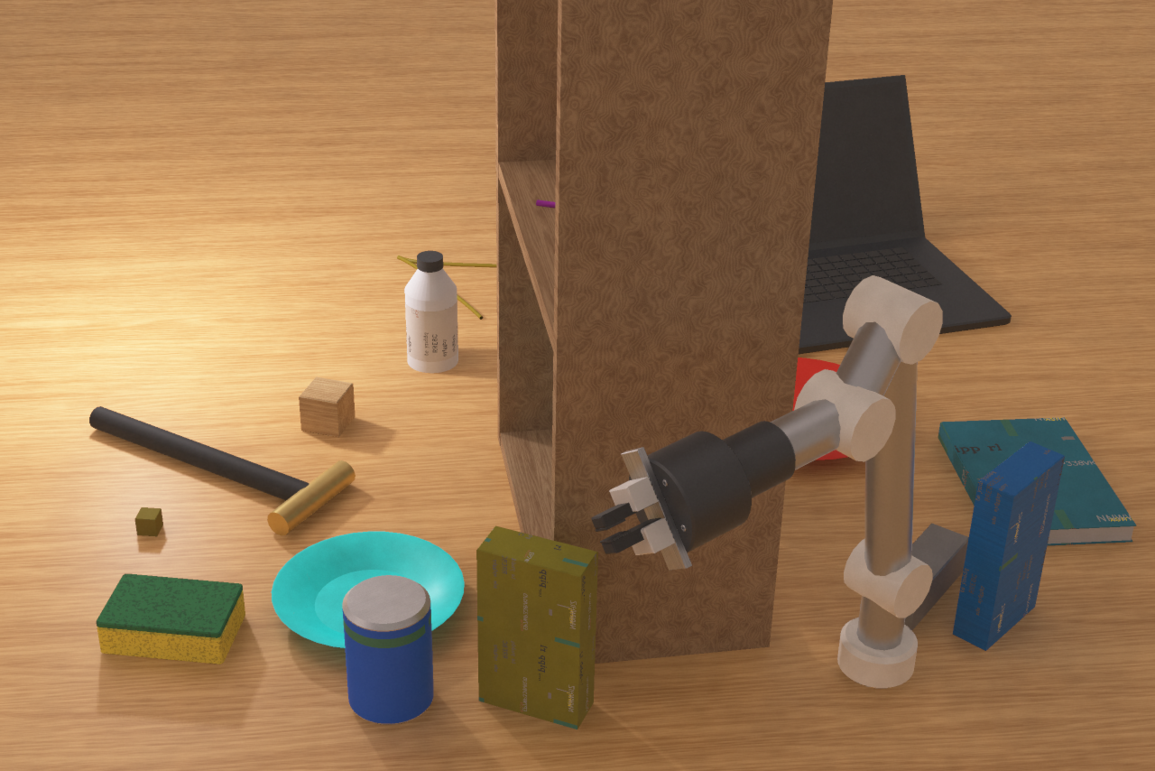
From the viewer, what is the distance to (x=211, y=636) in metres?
1.48

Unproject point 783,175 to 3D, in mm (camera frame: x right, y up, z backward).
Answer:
(159, 162, -1294)

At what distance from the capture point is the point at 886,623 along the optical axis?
1.47 m

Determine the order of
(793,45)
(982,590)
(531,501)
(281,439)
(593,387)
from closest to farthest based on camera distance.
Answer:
(793,45) → (593,387) → (982,590) → (531,501) → (281,439)

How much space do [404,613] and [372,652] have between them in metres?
0.04

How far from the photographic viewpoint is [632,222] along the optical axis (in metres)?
1.29

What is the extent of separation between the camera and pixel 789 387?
4.575 feet

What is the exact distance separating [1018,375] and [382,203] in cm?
91.4

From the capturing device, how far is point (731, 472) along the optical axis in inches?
46.26

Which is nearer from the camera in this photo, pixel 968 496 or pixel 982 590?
pixel 982 590

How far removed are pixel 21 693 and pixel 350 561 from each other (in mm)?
325

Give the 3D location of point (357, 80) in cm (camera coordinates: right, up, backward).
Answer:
(-36.4, 50.4, -277.5)

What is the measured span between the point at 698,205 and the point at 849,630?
44.1 centimetres

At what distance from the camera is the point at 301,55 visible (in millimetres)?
2875

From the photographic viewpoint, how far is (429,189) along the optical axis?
240.3 cm

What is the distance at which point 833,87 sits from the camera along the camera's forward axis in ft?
7.33

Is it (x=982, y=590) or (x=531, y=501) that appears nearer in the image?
(x=982, y=590)
